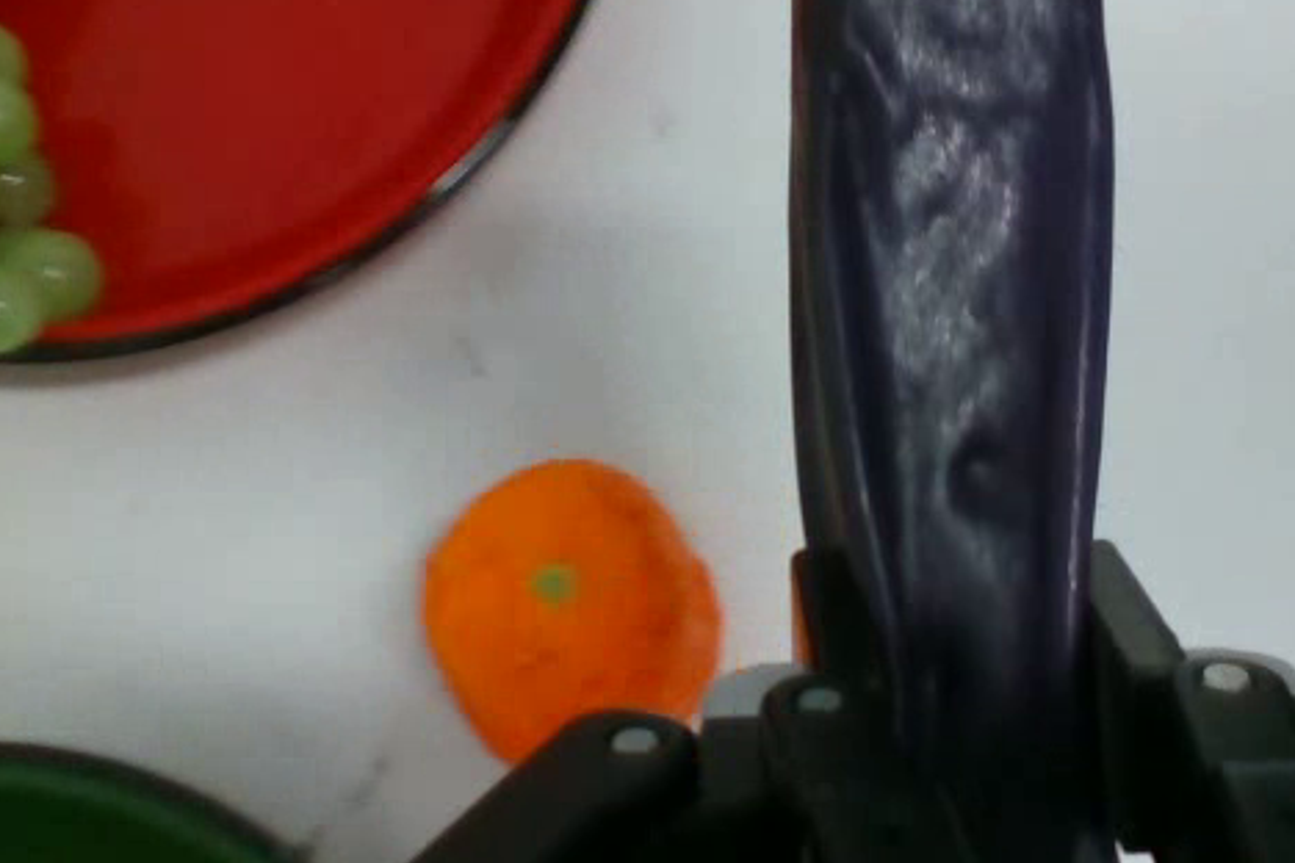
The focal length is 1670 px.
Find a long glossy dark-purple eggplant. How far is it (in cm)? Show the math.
Pixel: (947, 73)
Edges: (795, 344), (1105, 341)
Span in pixels = √((1105 − 795)² + (344 − 341)²) = 310 px
Physical span ≈ 3.3 cm
Depth = focal length × physical span / span in pixels = 1670 × 3.3 / 310 = 17.8 cm
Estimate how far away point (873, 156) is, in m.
0.176
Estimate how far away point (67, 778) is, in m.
0.323
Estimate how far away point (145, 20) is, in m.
0.386
